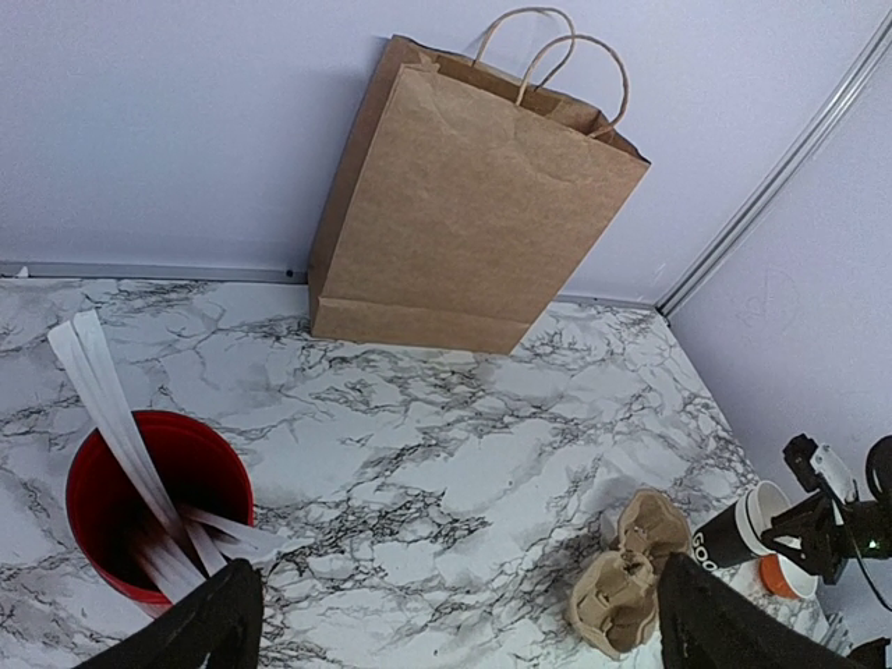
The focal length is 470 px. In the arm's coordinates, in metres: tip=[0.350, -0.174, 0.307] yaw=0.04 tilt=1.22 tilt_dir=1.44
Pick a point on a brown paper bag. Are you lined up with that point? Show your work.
Brown paper bag: at (478, 184)
Where the gripper would land if lowered straight down: (297, 659)
Offset right in the picture ≈ 0.055 m
Offset up in the picture ≈ 0.339 m
Picture right, in the arm's axes = (cos(yaw), sin(yaw)) = (cos(0.04), sin(0.04)) = (0.999, 0.040)
Picture up, in the arm's axes = (-sin(yaw), cos(yaw)) = (-0.040, 0.999)
Move = offset right · picture right + offset up · picture up = 0.055 · (0.999, 0.040) + 0.339 · (-0.040, 0.999) = (0.041, 0.341) m
Target = tip + move = (0.350, -0.174) + (0.041, 0.341) = (0.391, 0.167) m
Length of the move = √(0.041² + 0.341²) = 0.343 m
Lined up (within 0.02 m)? 0.343 ≥ 0.02, so no
